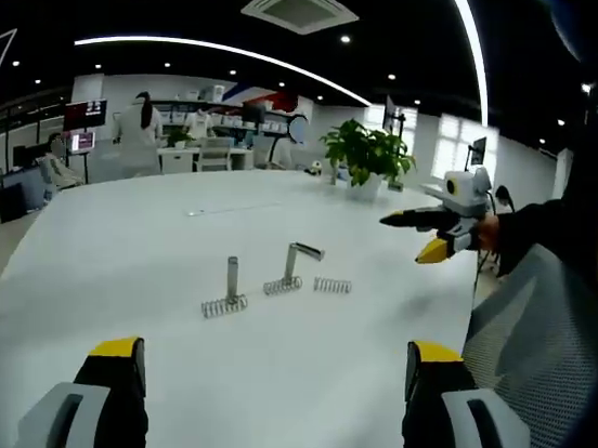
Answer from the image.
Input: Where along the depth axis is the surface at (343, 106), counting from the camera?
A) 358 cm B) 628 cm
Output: B) 628 cm
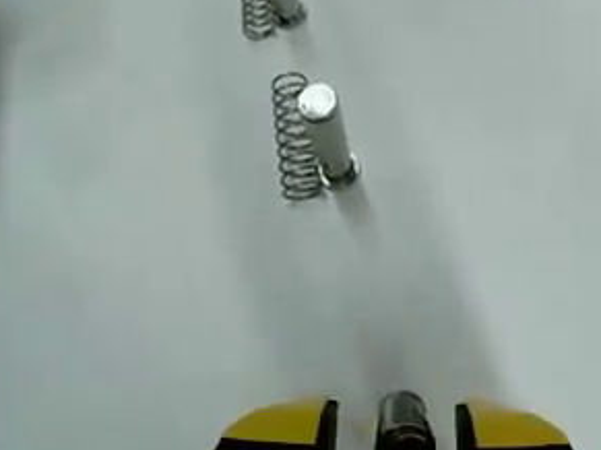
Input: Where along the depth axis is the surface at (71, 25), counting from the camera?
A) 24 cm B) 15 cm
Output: A) 24 cm
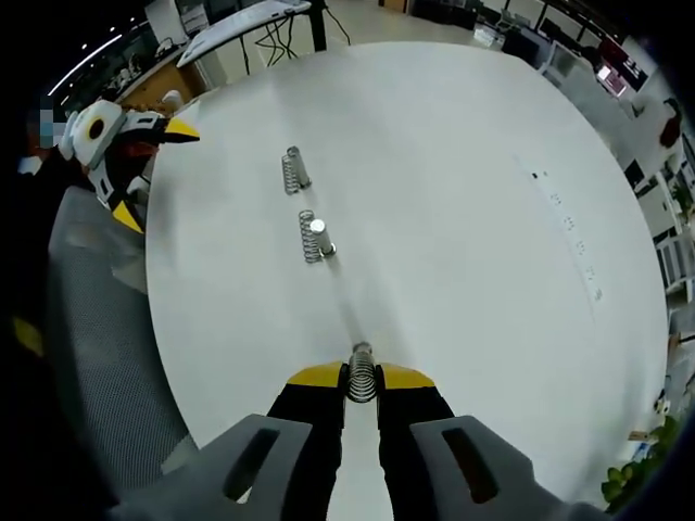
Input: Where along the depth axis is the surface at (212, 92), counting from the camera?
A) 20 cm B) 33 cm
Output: B) 33 cm
